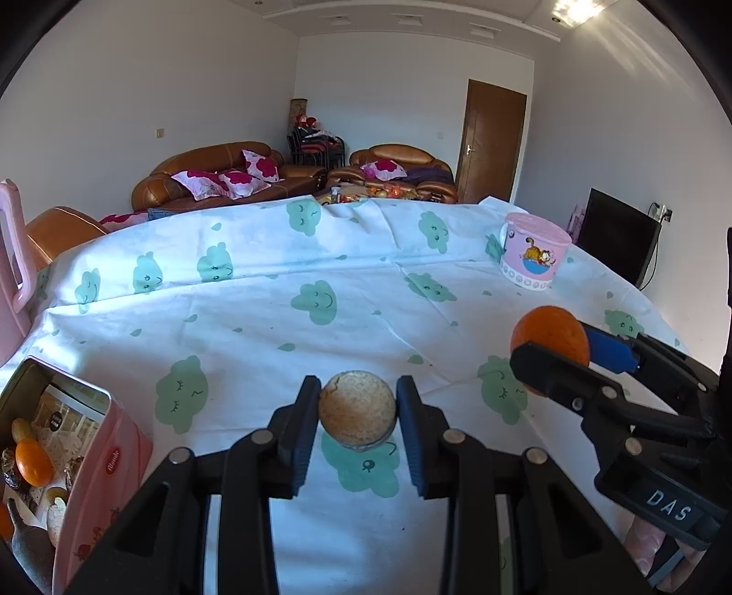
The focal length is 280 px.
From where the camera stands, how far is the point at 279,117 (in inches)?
127.20

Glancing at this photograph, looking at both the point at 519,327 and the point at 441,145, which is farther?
the point at 441,145

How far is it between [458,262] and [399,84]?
4189 millimetres

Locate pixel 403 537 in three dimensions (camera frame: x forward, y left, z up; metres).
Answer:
(0.109, -0.023, -0.115)

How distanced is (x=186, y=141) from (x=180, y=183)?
76.3cm

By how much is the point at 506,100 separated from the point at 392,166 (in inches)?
86.36

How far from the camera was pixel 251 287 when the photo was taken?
0.281 metres

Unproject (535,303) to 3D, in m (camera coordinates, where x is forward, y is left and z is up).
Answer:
(0.308, -0.227, 0.012)

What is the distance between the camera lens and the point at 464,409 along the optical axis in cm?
17.8

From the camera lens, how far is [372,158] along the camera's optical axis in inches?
130.18

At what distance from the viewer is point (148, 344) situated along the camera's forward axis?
0.199 m

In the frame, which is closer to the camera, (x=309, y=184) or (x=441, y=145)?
(x=309, y=184)

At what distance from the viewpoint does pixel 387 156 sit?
10.748 ft

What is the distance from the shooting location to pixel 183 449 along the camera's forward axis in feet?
0.214

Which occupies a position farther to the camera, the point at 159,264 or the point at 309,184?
the point at 309,184

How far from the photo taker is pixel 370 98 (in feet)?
10.541

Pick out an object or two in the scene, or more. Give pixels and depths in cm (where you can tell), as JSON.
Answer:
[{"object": "cup", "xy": [534, 253], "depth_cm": 30.7}, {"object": "pink tin box", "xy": [99, 476]}]

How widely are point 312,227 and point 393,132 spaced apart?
403.7cm
